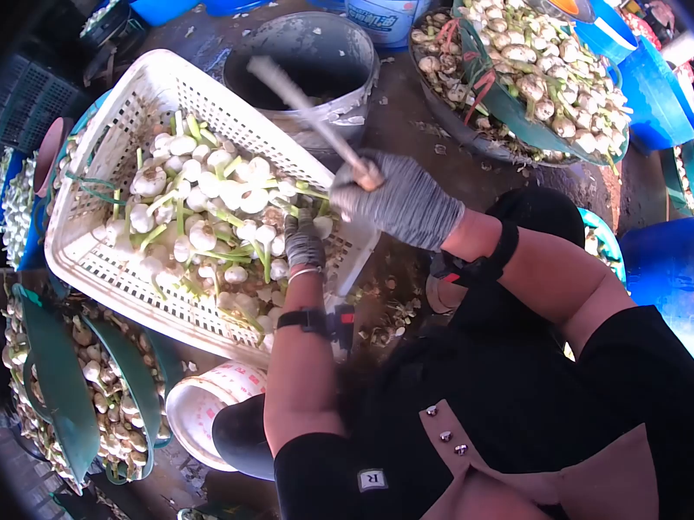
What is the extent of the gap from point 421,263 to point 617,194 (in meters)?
0.923

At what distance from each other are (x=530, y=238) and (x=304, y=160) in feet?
1.125

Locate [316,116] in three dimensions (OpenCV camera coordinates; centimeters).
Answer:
(-5.1, -22.9, 38.1)

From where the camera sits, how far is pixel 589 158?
0.337m

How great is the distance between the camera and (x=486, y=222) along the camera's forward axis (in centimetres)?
23.8

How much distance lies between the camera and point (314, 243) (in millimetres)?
513

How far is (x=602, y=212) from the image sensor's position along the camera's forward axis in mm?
657

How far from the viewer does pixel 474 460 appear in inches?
5.64

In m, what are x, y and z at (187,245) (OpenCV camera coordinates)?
(-0.295, -0.030, 0.431)

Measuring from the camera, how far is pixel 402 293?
0.688 metres

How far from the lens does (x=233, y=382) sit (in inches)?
21.75

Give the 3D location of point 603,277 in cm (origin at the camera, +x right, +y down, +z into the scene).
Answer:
(31.0, 1.7, 21.0)

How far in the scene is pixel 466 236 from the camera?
240mm

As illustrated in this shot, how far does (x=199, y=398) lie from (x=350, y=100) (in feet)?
2.137

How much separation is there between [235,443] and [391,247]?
56.1 cm

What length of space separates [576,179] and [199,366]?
144.4cm

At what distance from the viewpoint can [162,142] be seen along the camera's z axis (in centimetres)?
40.7
